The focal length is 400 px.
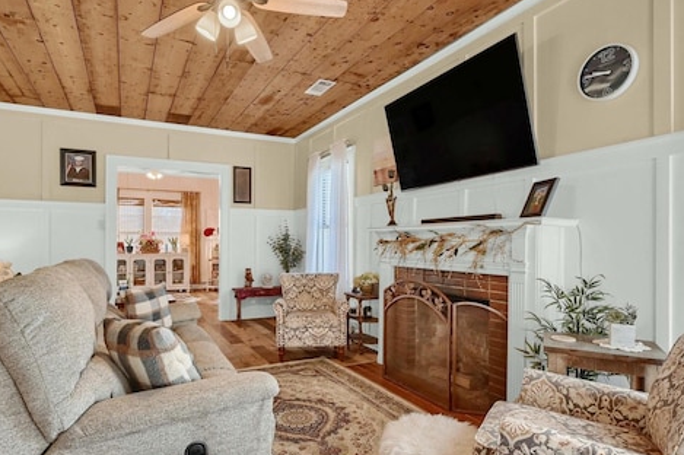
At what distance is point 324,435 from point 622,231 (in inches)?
81.3

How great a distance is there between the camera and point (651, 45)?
2.28 m

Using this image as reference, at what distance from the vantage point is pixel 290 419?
2.60 metres

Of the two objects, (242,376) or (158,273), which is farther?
(158,273)

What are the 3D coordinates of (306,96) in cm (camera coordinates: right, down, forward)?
(-41, -145, 457)

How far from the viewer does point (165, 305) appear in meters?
2.88

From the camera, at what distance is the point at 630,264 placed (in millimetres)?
2324

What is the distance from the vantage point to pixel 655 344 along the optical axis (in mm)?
2104

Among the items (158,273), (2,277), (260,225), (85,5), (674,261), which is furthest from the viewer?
(158,273)

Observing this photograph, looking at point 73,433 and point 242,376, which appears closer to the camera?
point 73,433

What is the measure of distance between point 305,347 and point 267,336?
0.87 metres

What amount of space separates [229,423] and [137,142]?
494cm

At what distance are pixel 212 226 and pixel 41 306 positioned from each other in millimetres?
8918

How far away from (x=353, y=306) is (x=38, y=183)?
4190mm

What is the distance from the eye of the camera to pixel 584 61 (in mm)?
2568

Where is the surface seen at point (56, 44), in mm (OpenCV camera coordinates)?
(-2348, -1493, 3217)

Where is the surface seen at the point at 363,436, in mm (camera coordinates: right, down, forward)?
(124, 1275, 2414)

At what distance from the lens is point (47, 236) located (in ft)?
15.8

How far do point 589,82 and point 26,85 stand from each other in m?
5.02

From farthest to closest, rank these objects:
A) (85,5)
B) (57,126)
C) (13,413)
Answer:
(57,126) > (85,5) > (13,413)

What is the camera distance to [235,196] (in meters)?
5.99

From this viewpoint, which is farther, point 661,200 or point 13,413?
point 661,200

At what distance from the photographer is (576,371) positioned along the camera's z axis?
7.98 feet
